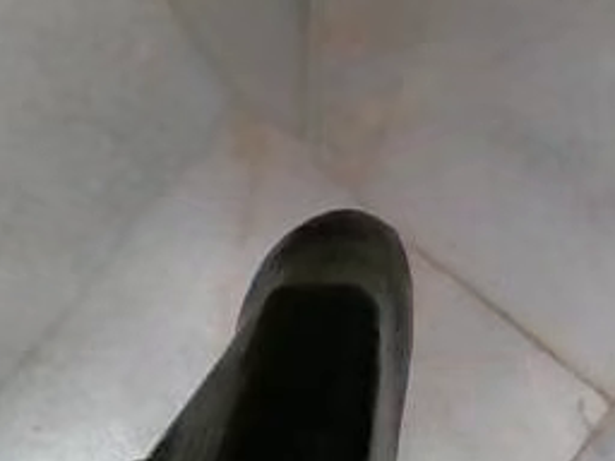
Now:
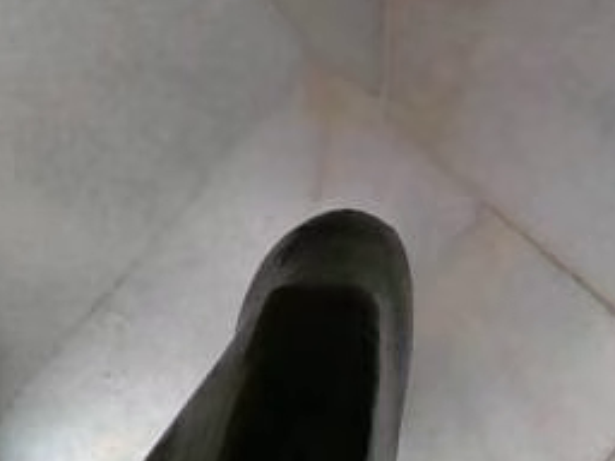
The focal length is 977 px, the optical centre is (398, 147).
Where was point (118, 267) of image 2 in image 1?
[48, 318]
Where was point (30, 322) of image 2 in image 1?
out of view
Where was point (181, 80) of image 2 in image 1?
[109, 129]
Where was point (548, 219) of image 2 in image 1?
[476, 258]
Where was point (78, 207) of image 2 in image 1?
[6, 259]
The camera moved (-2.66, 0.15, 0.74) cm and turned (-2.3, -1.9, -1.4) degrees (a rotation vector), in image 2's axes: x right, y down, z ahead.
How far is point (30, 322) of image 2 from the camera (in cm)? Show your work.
In image 1: out of view, so can't triangulate
Depth ≈ 64.4 cm
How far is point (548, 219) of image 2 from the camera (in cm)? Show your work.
In image 1: (476, 258)
Lens distortion: small
Without the rotation = (476, 258) rotated by (2.3, 1.9, 1.4) degrees = (506, 221)
Shift in x = 506 - 548 = -42 px
Pixels from centre = 506 - 398 = 108 px
Depth = (focal length × move right - pixels from centre × move ahead) / shift = (977 × (-2.66) - 108 × 0.74) / (-42) = (-2598.82 - 79.92) / (-42) = -2678.74 / (-42) = 63.8 cm
